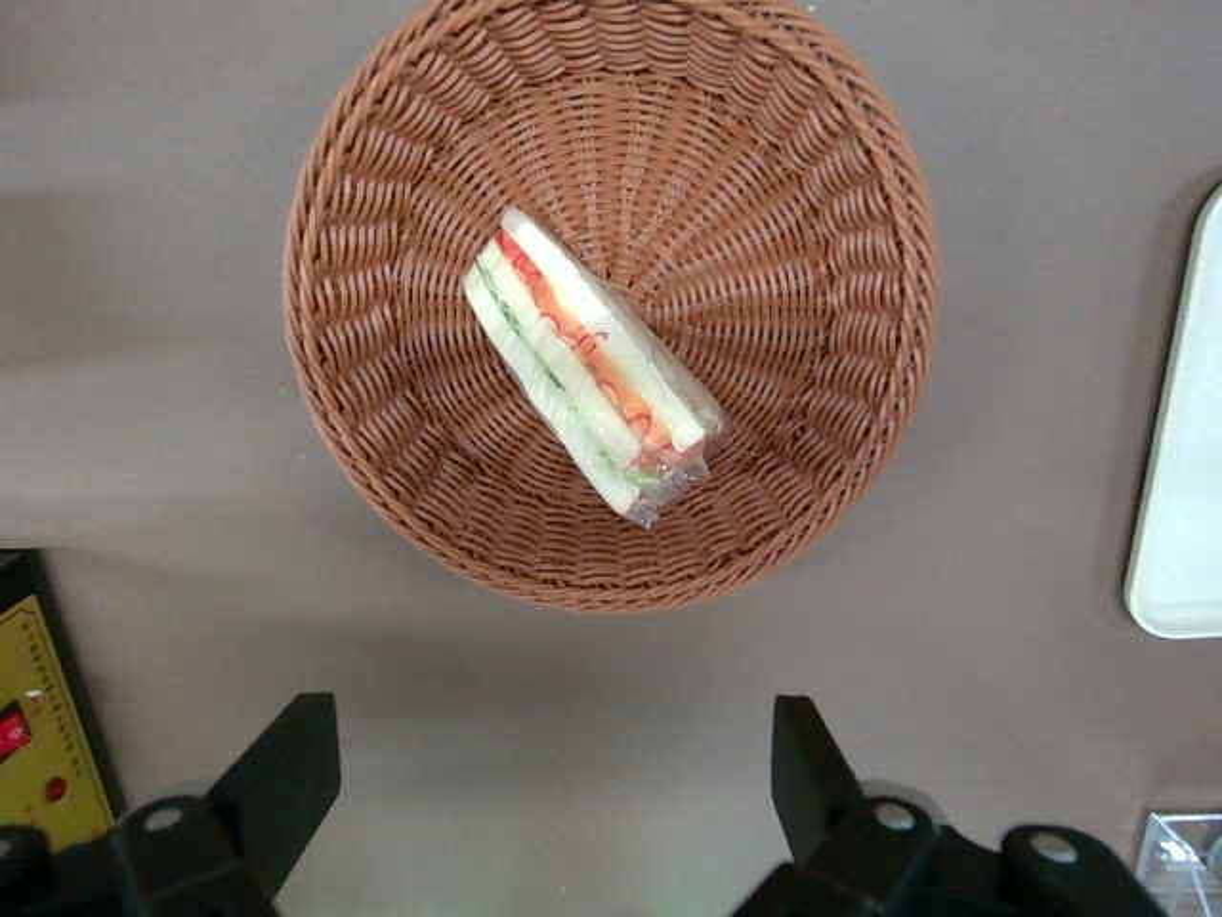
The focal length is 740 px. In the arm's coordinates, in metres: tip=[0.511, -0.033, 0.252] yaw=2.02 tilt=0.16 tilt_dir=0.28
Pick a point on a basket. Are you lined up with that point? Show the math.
Basket: pixel (707, 148)
Going straight down, the gripper lands at: (602, 415)
Error right in the image ≈ 0.052 m
Error up in the image ≈ 0.133 m
Image right, in the arm's axes = (cos(yaw), sin(yaw)) = (cos(2.02), sin(2.02)) = (-0.434, 0.901)
Image up, in the arm's axes = (-sin(yaw), cos(yaw)) = (-0.901, -0.434)
Move = error right × image right + error up × image up = 0.052 × (-0.434, 0.901) + 0.133 × (-0.901, -0.434) = (-0.142, -0.011) m
Target = tip + move = (0.511, -0.033) + (-0.142, -0.011) = (0.369, -0.044) m
Distance to move = √((-0.142)² + (-0.011)²) = 0.142 m
Lined up (within 0.02 m)? 0.142 ≥ 0.02, so no
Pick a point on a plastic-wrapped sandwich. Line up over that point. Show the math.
Plastic-wrapped sandwich: pixel (634, 419)
Going straight down, the gripper lands at: (602, 415)
Error right in the image ≈ 0.017 m
Error up in the image ≈ 0.028 m
Image right, in the arm's axes = (cos(yaw), sin(yaw)) = (cos(2.02), sin(2.02)) = (-0.434, 0.901)
Image up, in the arm's axes = (-sin(yaw), cos(yaw)) = (-0.901, -0.434)
Move = error right × image right + error up × image up = 0.017 × (-0.434, 0.901) + 0.028 × (-0.901, -0.434) = (-0.033, 0.003) m
Target = tip + move = (0.511, -0.033) + (-0.033, 0.003) = (0.478, -0.030) m
Distance to move = √((-0.033)² + 0.003²) = 0.033 m
Lined up before moving (within 0.02 m)? 0.033 ≥ 0.02, so no
